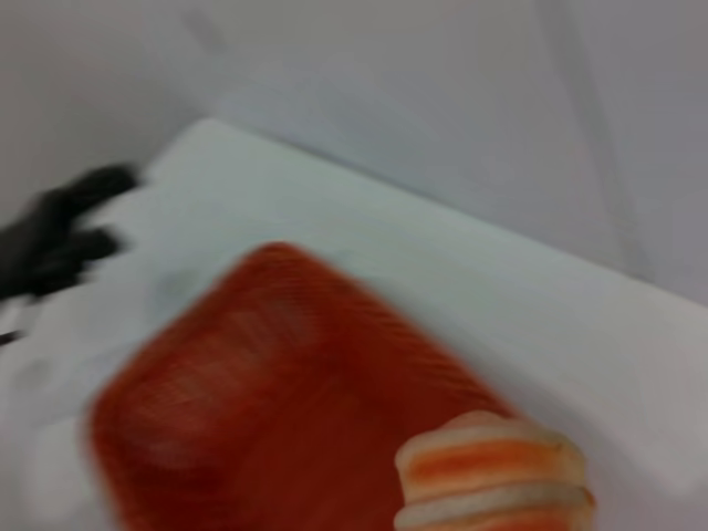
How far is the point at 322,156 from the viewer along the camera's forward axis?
27.43 inches

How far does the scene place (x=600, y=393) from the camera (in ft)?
1.415

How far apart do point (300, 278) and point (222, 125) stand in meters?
0.395

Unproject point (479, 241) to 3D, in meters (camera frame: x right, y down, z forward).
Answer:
(0.095, -0.021, 0.541)

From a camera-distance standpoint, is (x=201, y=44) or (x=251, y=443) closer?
(x=251, y=443)

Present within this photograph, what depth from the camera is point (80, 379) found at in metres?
0.685

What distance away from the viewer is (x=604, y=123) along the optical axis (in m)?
0.349

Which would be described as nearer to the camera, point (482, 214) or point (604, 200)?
point (604, 200)

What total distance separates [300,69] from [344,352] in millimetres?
236

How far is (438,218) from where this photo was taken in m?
0.576

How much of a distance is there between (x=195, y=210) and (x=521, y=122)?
464 millimetres

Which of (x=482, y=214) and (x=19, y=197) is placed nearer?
(x=482, y=214)

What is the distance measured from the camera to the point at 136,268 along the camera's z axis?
744 millimetres

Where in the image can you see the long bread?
(491, 477)

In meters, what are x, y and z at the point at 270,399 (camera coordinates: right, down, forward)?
(-0.070, 0.103, 0.518)

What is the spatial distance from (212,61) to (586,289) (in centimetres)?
42.6

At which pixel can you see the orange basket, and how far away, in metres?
(277, 409), 0.513 metres

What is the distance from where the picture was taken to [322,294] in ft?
1.610

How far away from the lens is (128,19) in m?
0.735
